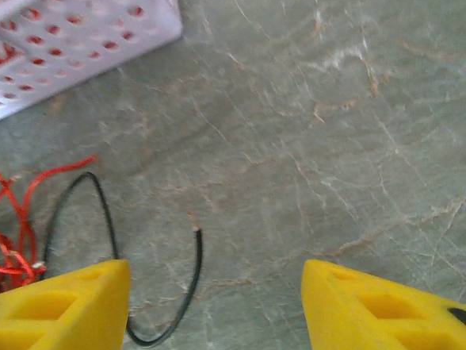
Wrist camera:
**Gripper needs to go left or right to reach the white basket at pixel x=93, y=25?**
left

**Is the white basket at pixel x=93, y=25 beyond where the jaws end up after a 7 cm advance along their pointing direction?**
yep

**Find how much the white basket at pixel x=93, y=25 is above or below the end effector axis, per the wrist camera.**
6.4 cm up

